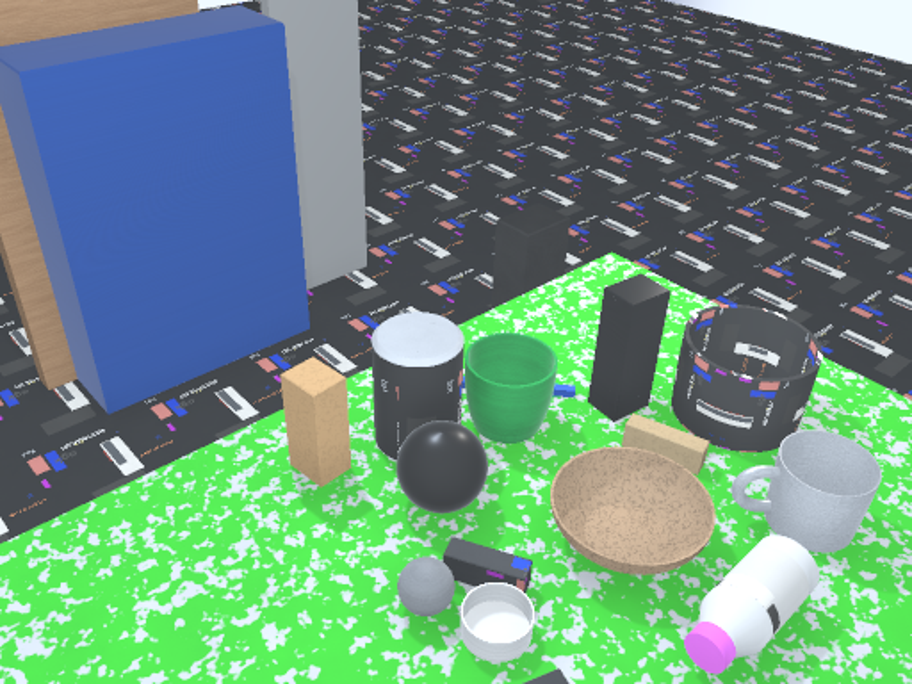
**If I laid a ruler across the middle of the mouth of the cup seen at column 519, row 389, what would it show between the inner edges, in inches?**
about 2.9 in

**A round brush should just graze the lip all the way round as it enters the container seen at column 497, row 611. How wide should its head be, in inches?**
about 1.9 in

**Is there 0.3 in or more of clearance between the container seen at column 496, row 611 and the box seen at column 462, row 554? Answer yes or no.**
no

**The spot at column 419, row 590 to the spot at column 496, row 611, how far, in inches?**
about 2.4 in

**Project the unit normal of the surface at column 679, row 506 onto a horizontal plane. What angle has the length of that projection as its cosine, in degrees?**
about 45 degrees

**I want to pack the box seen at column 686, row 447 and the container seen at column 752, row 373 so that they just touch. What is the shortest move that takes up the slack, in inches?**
about 1.0 in

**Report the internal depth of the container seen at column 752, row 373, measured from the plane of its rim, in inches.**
about 3.0 in

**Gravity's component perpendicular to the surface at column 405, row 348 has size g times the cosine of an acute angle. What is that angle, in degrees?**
about 1 degree

